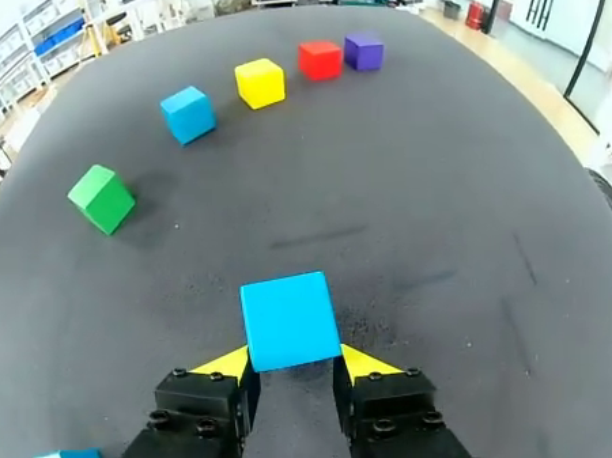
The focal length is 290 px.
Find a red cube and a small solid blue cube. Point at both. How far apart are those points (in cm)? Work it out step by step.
Red cube: at (320, 57), depth ≈ 21.9 cm
Small solid blue cube: at (290, 322), depth ≈ 10.1 cm
Offset across the image ≈ 19.6 cm
Depth offset = 21.9 - 10.1 = 11.8 cm
Straight-line distance = sqrt(offset across the image^2 + depth offset^2) = sqrt(19.6^2 + 11.8^2) = 22.9 cm
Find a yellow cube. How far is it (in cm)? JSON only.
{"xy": [260, 78], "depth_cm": 19.5}
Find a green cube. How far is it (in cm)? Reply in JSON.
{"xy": [99, 193], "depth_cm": 13.7}
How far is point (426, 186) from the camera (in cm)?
17.0
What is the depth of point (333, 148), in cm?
18.7
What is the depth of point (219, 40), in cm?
31.2
